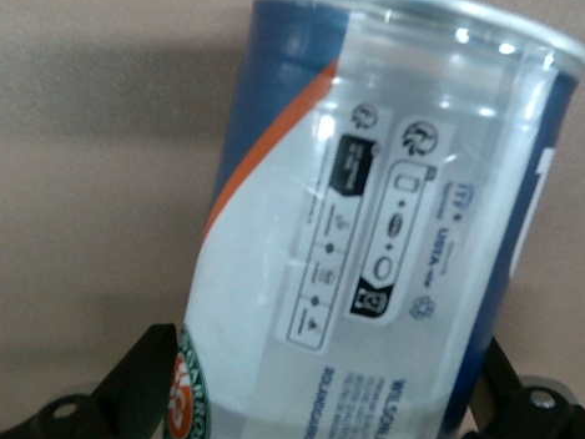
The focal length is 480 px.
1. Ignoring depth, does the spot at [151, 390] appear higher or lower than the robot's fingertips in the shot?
lower
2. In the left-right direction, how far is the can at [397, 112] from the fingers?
0.018 m to the right
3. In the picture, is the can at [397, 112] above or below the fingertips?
above
